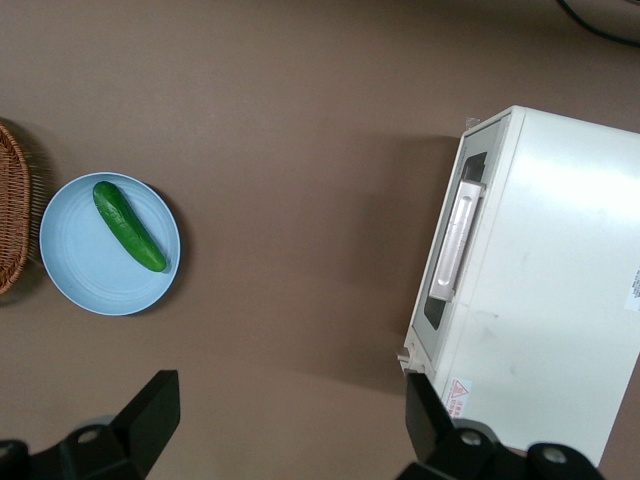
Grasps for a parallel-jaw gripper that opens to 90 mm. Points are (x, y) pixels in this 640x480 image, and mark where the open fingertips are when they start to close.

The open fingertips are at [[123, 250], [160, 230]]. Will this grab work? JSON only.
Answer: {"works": true}

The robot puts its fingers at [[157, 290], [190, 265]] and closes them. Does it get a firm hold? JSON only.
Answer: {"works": false, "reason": "finger_hits_object"}

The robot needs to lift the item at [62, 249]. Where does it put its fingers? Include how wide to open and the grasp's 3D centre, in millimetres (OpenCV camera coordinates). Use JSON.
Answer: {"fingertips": [[116, 244], [158, 222]], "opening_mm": 80, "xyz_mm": [-297, -11, 609]}

